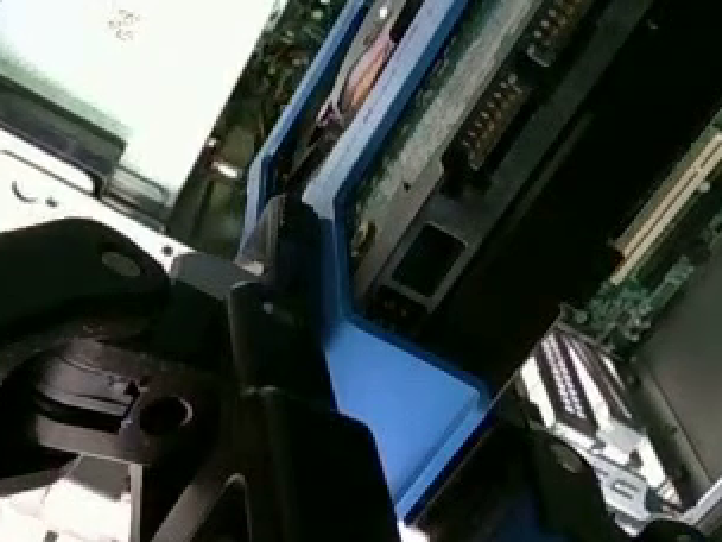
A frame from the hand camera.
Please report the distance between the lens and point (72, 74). 301 millimeters
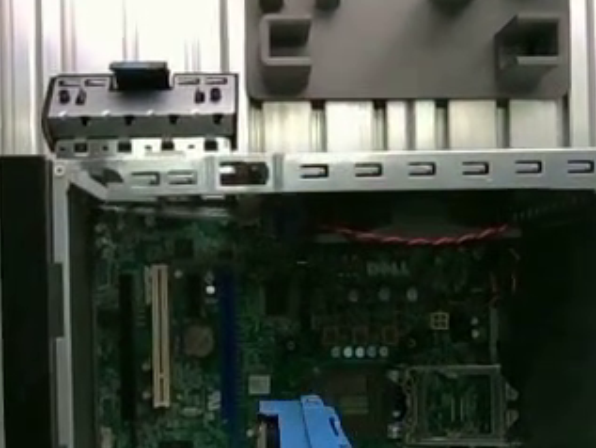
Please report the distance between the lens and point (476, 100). 488 millimeters
